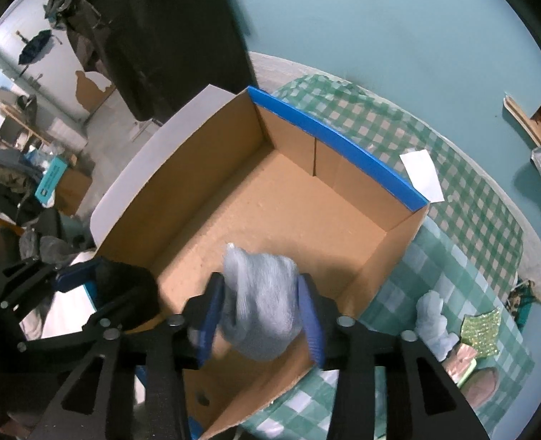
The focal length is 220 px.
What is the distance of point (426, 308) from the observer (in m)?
0.20

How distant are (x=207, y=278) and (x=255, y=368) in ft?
0.44

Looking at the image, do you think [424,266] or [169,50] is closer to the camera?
[424,266]

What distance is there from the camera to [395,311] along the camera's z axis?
8.94 inches

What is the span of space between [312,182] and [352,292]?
0.504 ft

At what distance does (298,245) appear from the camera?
10.64 inches

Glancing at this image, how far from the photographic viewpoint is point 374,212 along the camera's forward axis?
0.24 meters

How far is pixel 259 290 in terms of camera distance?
0.12 meters

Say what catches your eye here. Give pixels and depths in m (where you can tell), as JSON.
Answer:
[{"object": "green sponge", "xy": [482, 332]}, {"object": "blurred grey sock", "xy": [264, 307], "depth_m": 0.119}, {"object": "white paper slip", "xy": [422, 175], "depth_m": 0.583}, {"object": "green checked cloth", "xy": [458, 193]}]

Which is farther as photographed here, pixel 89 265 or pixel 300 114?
pixel 300 114

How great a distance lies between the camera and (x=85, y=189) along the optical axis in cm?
132.2

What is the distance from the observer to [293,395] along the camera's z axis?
0.21m

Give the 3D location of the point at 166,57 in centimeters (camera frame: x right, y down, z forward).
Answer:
(-35.8, -57.5, 55.5)

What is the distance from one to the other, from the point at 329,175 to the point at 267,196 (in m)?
0.09

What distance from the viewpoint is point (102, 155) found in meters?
1.41

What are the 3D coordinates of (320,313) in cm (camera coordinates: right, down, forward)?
(2.2, 4.0, 8.8)

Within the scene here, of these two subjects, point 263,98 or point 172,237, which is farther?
point 172,237

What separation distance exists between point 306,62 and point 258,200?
29.89 inches
